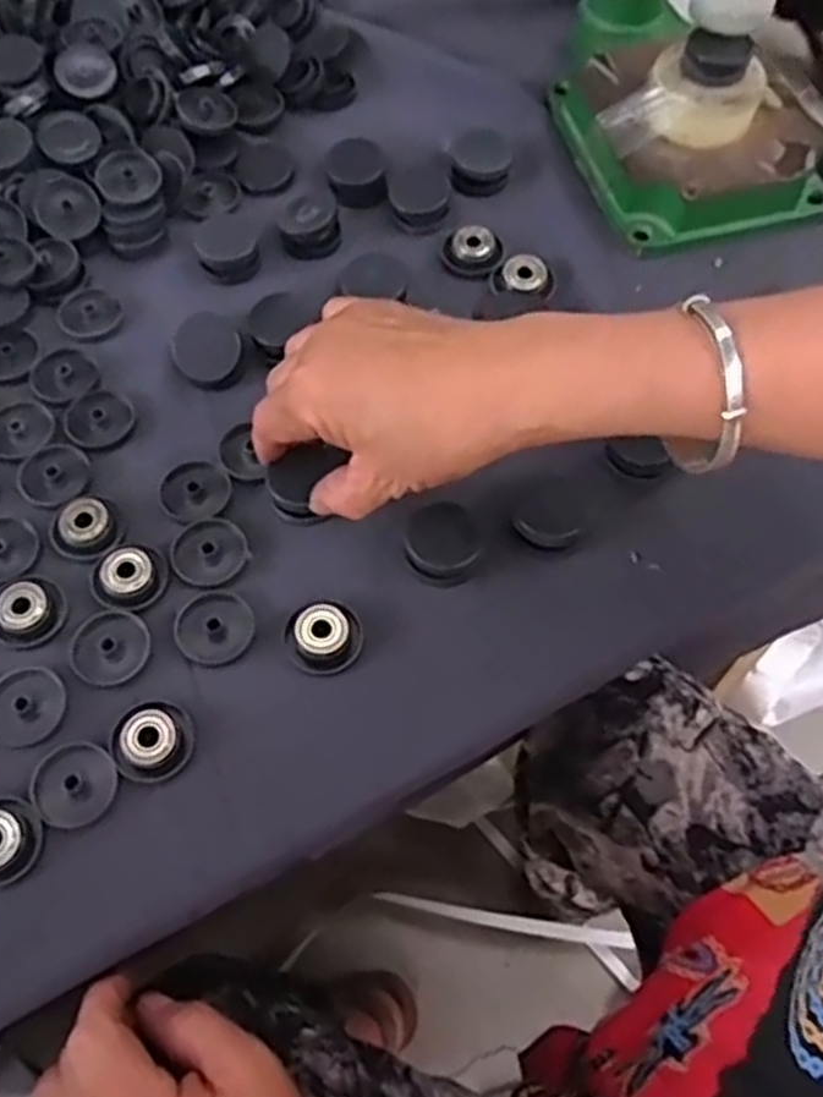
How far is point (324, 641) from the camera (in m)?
0.379
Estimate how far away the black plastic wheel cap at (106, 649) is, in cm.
38.7
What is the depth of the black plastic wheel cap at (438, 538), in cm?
39.7
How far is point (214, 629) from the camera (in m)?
0.390
